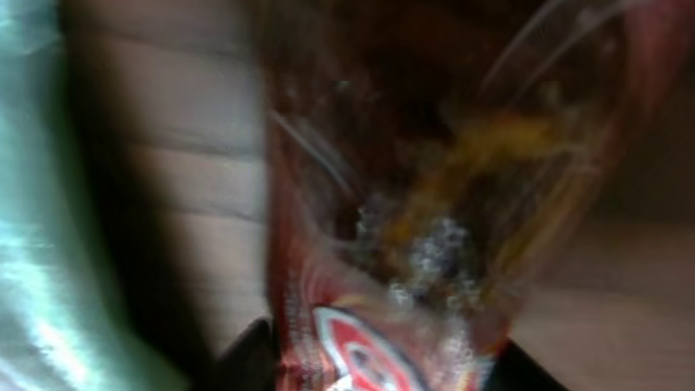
- How far back from the lens is the point at (296, 345)?
- 79 millimeters.
- Identify the one closer to the camera: the point at (81, 339) or the point at (550, 100).
- The point at (550, 100).
- I need to know which of the point at (127, 58) and the point at (651, 332) is farther from the camera.
- The point at (651, 332).
- Tell me the distance from the viewpoint to the point at (360, 139).
- 61 millimeters.
- Is the point at (543, 247) less than 200 millimeters away from where the picture was taken? True or false?
- True.
- how far between the point at (360, 139) and the point at (296, 345)
- 41 millimeters.
